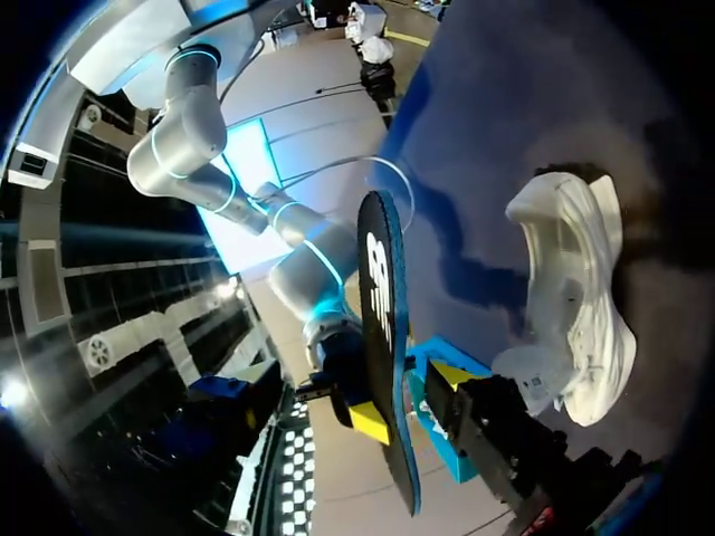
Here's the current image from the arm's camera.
### Please determine how far apart the surface at (225, 286) and the surface at (208, 281) are. [cm]
Roughly 72.0 centimetres.

### Say the depth of the surface at (225, 286). [cm]
About 600.7 centimetres.

### What's the spatial distance between the surface at (334, 302) and the surface at (514, 344) (cm)?
Somewhere around 33.7 centimetres.

